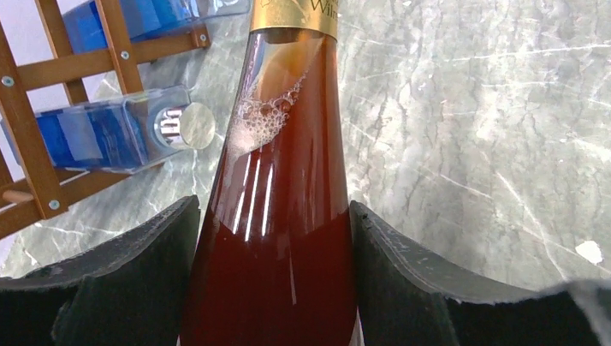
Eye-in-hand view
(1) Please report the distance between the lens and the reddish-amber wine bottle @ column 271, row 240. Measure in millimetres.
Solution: About 108 mm
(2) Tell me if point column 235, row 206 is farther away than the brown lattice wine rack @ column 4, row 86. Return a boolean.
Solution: False
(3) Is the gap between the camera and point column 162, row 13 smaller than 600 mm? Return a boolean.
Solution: True
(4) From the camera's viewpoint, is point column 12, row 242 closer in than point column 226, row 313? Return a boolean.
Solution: False
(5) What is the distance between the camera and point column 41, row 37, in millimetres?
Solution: About 510 mm
